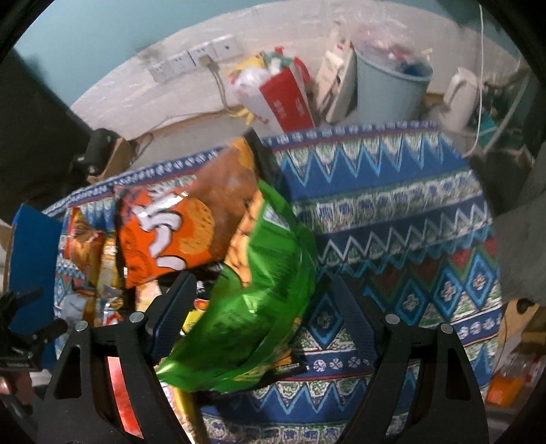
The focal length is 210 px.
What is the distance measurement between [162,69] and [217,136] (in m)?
0.35

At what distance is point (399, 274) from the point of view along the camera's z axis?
142mm

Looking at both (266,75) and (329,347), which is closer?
(329,347)

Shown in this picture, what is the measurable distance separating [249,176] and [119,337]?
5.12 inches

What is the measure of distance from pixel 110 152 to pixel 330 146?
100.7 centimetres

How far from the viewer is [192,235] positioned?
0.458ft

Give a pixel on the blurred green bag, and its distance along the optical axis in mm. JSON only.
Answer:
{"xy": [253, 301], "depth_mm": 94}

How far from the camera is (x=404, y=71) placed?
0.34 m

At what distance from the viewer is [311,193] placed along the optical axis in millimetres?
179

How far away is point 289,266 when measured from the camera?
108 mm

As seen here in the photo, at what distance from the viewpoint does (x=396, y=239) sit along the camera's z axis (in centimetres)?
15.0

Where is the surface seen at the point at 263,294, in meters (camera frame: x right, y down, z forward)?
(0.000, 0.034, 0.096)

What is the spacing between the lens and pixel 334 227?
0.563 feet

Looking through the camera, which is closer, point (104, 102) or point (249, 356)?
point (249, 356)

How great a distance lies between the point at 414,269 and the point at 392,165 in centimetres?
9.4

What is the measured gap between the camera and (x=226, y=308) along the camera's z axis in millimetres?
96

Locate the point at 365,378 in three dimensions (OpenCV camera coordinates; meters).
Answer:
(0.083, 0.129, 0.122)
